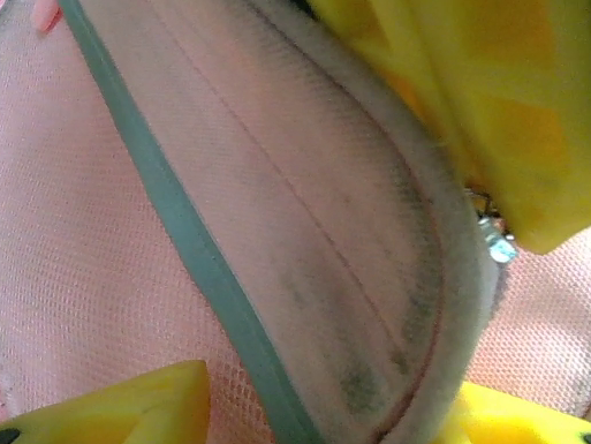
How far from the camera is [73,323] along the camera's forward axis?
12.7 centimetres

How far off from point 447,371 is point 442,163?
0.031 metres

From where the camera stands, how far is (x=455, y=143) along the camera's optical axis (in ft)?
0.219

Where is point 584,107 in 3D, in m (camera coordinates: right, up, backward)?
(0.027, 0.011, -0.042)

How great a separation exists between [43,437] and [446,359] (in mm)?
61

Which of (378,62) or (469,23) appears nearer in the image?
(469,23)

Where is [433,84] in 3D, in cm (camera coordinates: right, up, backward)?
(1.8, 1.8, -6.0)

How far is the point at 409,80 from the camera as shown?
0.211 feet

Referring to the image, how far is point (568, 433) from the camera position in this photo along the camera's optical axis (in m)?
0.066

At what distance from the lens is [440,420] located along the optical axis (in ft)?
0.221

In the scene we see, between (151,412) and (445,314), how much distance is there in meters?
0.048

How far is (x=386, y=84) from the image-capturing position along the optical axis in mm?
71

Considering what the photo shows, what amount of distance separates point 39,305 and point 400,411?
11.3cm

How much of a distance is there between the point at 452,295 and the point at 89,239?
10.6 centimetres

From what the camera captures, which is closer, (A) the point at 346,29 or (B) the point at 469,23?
(B) the point at 469,23

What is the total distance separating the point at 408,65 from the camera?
0.202ft

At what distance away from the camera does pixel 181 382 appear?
0.271ft

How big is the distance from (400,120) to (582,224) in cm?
2.9

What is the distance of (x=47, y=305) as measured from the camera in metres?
0.134

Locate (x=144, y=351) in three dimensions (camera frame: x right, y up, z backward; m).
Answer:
(-0.038, -0.032, -0.113)
